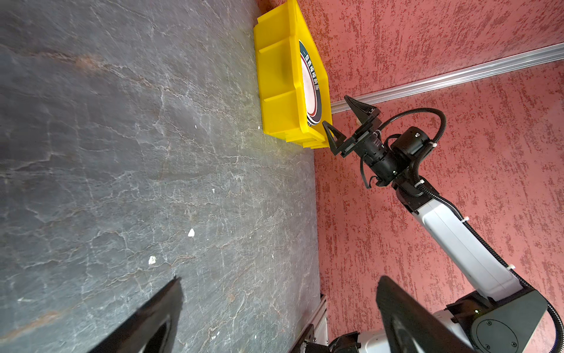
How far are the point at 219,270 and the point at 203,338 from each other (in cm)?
6.8

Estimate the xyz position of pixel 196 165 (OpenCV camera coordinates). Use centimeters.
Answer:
(-10.3, -1.2, 24.5)

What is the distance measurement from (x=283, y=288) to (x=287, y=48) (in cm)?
45.9

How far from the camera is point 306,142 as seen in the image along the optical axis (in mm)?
581

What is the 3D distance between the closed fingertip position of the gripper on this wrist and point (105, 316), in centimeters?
15.0

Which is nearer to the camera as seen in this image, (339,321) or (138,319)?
(138,319)

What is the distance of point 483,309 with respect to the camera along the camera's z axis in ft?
1.15

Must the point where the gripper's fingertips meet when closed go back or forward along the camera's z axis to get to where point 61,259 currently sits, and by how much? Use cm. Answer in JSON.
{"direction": "forward", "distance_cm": 3.8}

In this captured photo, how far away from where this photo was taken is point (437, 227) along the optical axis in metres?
0.39

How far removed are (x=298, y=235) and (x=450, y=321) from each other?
333 mm

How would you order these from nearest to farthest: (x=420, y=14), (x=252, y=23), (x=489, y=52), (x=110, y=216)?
(x=110, y=216) < (x=252, y=23) < (x=420, y=14) < (x=489, y=52)

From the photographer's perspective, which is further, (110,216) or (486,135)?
(486,135)

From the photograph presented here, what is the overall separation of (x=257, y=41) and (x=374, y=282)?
0.79 metres

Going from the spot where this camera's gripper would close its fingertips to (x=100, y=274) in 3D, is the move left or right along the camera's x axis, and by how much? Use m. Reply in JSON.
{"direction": "left", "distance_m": 0.135}

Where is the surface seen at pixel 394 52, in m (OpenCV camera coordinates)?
(0.361, -0.363, 0.626)

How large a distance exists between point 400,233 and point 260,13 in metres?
0.77

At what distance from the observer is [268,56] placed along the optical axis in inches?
15.82

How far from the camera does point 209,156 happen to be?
0.27m

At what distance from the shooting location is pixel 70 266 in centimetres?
13.6

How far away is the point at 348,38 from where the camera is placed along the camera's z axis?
1.895ft

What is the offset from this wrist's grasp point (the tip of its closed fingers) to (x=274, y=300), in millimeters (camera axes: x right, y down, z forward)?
(-10, 179, 298)

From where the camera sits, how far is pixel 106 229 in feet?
0.51

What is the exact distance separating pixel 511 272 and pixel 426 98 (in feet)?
2.05

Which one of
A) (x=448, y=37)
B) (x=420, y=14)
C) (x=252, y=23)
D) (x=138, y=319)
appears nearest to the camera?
(x=138, y=319)

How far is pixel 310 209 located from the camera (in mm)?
689

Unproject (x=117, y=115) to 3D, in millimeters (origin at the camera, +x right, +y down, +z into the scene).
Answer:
(-139, -48, 170)

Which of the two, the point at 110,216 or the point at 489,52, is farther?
the point at 489,52
